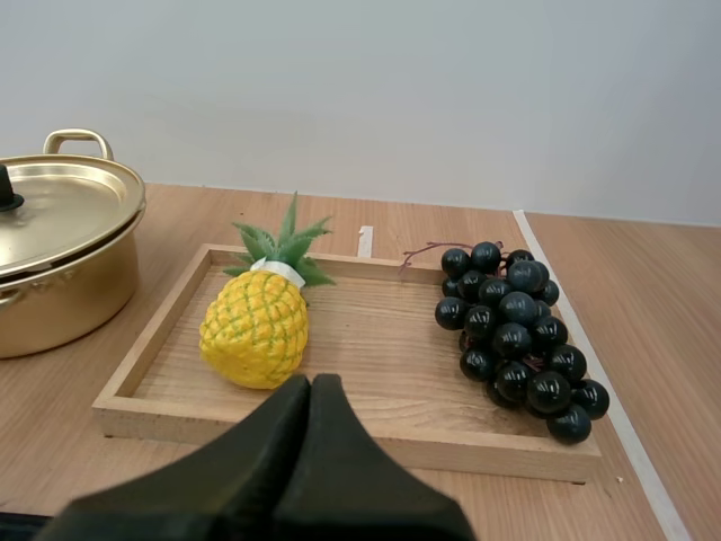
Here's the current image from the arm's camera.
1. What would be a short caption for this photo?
Toy fruit on a wooden tray
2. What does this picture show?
A black gripper points toward a wooden tray holding a fake pineapple and a bunch of dark grapes, with a gold-coloured pot to the left on a wood-grain table.
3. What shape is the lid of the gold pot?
Round
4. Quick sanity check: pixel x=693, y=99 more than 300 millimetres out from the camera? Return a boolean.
true
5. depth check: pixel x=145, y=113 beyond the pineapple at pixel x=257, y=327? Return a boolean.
true
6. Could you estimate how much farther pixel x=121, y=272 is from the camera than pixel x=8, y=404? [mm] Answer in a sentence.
The additional distance from the camera to pixel x=121, y=272, beyond pixel x=8, y=404, is 48 millimetres.
